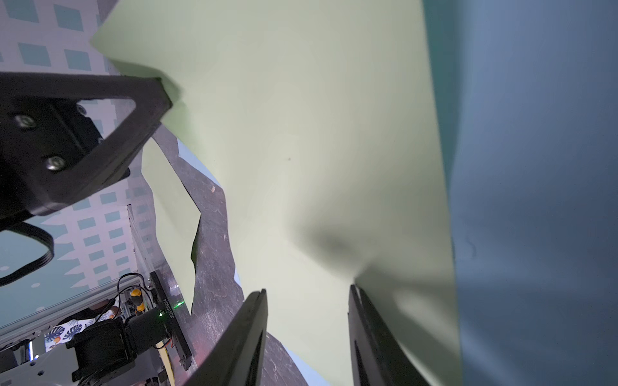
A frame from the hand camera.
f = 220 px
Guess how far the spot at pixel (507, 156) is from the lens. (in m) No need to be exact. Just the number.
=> 0.05
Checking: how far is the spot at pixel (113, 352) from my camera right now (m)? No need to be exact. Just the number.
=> 0.36
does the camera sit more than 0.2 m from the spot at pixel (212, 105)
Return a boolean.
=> false
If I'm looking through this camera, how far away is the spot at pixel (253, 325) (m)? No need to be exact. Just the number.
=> 0.08
